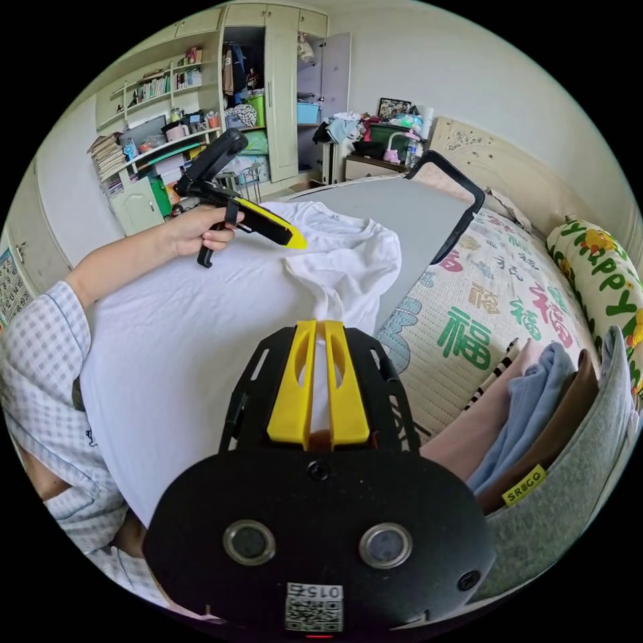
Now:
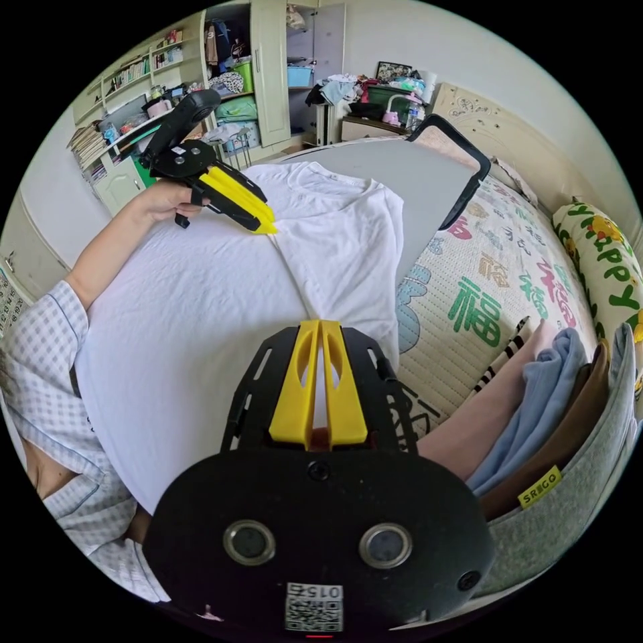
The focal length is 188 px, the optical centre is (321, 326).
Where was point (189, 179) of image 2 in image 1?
moved
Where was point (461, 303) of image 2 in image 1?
[450, 331]
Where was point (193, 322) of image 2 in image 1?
[204, 341]
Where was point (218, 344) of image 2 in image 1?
[226, 362]
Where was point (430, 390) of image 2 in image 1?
[420, 410]
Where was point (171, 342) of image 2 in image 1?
[181, 357]
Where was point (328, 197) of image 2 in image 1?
[330, 236]
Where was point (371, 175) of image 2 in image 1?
[369, 215]
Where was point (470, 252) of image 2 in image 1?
[461, 283]
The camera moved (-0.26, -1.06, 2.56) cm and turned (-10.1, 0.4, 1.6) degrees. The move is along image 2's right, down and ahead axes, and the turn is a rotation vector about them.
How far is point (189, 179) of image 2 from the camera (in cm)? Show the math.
In image 1: it moved, so can't triangulate
Estimated depth ≈ 16.6 cm
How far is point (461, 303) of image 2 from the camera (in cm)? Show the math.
In image 1: (450, 331)
Lens distortion: too large to triangulate
Estimated depth ≈ 23.5 cm
